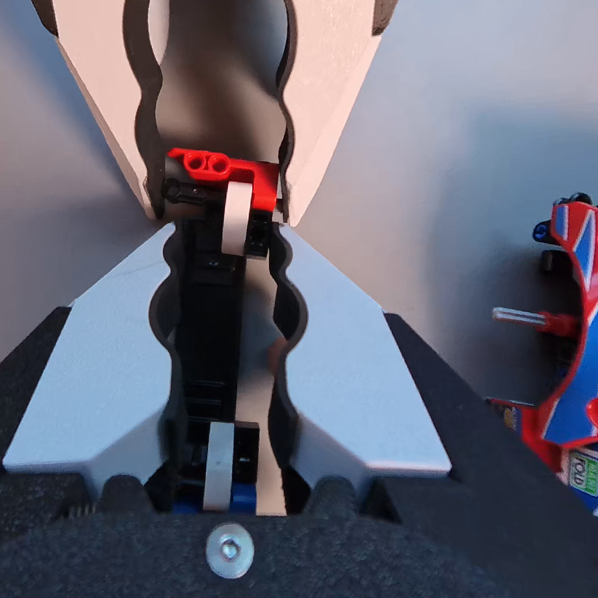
### Please report the distance between the lens and the spot at <49, 4>.
Options: 4.7 centimetres | 8.7 centimetres
8.7 centimetres

### Which is farther out, the spot at <203, 188> or the spot at <523, 349>?
Options: the spot at <203, 188> | the spot at <523, 349>
the spot at <523, 349>

### does the spot at <135, 292> sit closer to the lens than the spot at <398, 169> does
Options: No | Yes
Yes

### does the camera sit more than 10 centimetres from the spot at <18, 100>
Options: Yes | No
Yes

### Give me the range from the camera to the spot at <193, 51>.
Options: 30.0 centimetres | 118.0 centimetres | 15.1 centimetres | 59.4 centimetres
15.1 centimetres

### Next, the distance between the spot at <523, 349> and the spot at <193, 51>.
Options: 17.1 centimetres | 76.4 centimetres | 36.2 centimetres
17.1 centimetres

### The spot at <203, 188> from the spot at <135, 292>, distance?
Options: 5.7 centimetres | 3.4 centimetres
5.7 centimetres

